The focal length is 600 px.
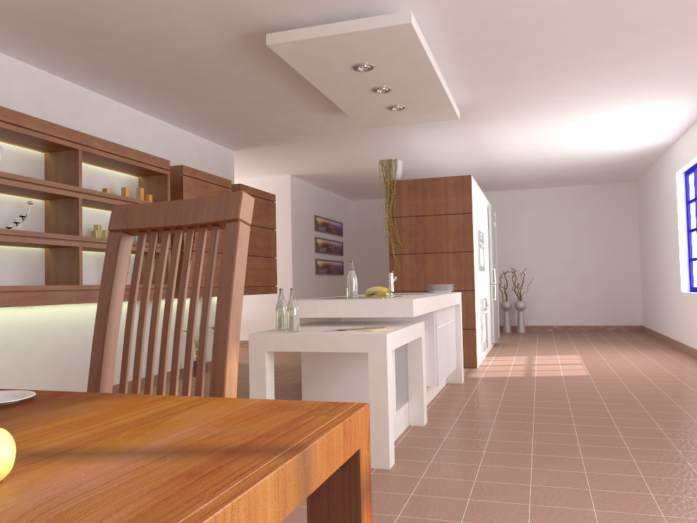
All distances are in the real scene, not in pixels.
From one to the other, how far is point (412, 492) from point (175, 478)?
228 centimetres

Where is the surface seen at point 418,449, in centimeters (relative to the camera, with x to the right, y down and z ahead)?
(38, 100, 322)

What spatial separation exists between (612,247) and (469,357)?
5254mm

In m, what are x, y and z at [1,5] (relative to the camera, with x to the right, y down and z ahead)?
(-1.94, -1.44, 3.38)

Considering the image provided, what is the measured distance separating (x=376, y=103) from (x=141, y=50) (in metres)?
1.83

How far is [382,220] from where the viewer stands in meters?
11.4

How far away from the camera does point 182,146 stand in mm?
6097

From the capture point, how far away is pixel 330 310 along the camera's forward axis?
11.5 feet

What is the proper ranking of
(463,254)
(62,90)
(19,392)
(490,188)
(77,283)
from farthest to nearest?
(490,188)
(463,254)
(62,90)
(77,283)
(19,392)

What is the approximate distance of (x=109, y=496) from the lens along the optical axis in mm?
436

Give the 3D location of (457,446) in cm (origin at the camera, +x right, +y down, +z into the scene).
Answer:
(59, 100, 327)

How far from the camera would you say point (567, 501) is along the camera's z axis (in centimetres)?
242

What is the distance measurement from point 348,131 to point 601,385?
136 inches

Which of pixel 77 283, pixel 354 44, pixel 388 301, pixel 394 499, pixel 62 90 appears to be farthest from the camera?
pixel 62 90

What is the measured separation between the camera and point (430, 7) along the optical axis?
11.6ft

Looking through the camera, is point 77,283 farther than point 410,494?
Yes

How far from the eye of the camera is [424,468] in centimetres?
289

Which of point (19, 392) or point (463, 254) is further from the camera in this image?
point (463, 254)

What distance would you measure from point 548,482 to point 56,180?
3.69m

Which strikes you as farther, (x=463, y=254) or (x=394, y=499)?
(x=463, y=254)

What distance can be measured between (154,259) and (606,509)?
2.03 metres

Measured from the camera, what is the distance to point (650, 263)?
29.9 feet

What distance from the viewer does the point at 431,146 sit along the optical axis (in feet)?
23.3
